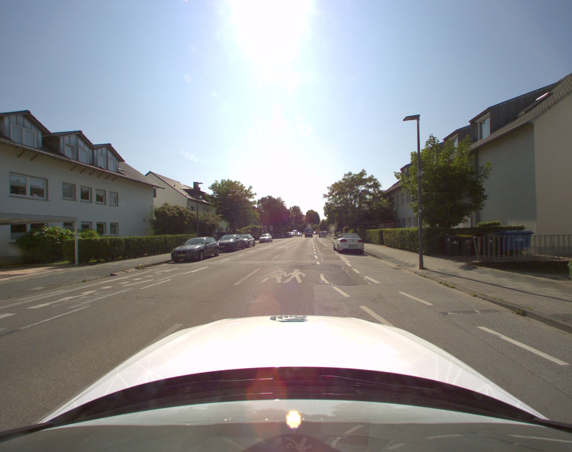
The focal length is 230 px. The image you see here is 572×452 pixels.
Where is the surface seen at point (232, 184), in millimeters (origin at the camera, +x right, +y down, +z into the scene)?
(-8721, -6664, 37172)

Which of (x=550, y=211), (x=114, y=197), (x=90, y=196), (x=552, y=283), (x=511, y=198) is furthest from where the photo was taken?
(x=114, y=197)

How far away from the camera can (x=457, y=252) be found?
449 inches

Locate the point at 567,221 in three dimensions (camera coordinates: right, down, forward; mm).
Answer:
(13915, -209, 11233)

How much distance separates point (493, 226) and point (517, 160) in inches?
160

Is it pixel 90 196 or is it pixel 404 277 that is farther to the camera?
pixel 90 196

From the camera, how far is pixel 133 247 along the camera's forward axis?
1511 centimetres

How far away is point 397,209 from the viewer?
29.6 meters

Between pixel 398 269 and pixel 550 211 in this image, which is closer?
pixel 398 269

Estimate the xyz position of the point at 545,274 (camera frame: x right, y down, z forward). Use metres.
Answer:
(8.26, 1.51, 7.20)

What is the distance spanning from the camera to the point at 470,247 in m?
11.4

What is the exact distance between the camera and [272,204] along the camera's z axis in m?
67.5

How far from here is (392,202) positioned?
3162 cm

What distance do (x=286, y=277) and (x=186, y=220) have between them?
2032cm

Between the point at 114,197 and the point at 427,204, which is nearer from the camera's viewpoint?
the point at 427,204

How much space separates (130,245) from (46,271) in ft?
16.6

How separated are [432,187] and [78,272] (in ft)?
58.6

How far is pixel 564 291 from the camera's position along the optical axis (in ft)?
16.5

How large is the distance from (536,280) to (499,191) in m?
10.3

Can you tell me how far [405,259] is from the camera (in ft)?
38.1

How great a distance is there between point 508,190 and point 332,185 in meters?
23.6

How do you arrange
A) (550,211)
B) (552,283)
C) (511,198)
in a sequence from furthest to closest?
(511,198), (550,211), (552,283)

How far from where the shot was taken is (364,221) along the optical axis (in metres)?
30.9
